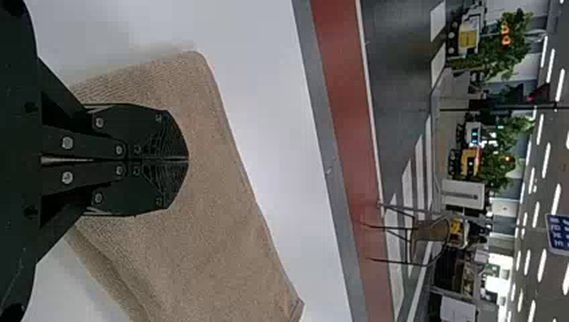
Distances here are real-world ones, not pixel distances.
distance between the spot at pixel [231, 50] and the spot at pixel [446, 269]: 10.21 metres.
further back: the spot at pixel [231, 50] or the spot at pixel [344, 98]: The spot at pixel [344, 98].
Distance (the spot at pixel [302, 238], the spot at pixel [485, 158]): 11.10 metres.
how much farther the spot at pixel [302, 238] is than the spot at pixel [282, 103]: 0.07 metres.
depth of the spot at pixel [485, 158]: 9.45 metres.
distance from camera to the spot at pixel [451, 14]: 8.19 metres.
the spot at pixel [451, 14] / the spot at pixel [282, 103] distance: 9.98 metres.
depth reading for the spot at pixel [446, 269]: 8.62 metres.
